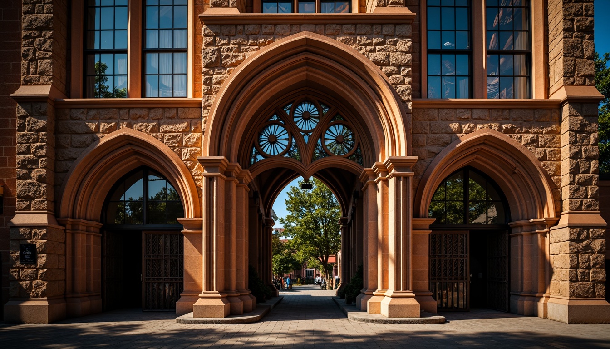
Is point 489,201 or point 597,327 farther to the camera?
point 489,201

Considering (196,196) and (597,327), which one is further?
(196,196)

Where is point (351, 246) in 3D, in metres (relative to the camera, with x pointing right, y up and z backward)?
(1.76, -2.76, -19.38)

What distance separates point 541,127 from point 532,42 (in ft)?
7.53

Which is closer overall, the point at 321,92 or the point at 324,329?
the point at 324,329

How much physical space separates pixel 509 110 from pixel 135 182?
9.86 m

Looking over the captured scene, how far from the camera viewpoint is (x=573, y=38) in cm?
1213

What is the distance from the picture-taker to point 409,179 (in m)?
11.7

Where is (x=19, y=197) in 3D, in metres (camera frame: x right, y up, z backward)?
(-6.68, -0.54, -11.88)

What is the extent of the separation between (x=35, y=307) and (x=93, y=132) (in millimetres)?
4292

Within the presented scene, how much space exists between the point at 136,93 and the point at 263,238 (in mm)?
9483

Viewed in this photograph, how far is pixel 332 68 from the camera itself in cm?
1237

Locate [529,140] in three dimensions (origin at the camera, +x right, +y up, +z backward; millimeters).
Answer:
(5524, 832, -12508)

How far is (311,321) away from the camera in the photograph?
11320 millimetres

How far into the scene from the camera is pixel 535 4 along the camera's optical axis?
1314 centimetres

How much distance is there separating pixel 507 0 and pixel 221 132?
8364 millimetres

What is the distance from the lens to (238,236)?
1292 cm

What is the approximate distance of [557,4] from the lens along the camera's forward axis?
40.7 feet

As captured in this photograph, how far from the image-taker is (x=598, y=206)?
12133 mm

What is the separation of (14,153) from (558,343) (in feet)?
41.4

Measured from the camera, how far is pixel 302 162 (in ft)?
44.1
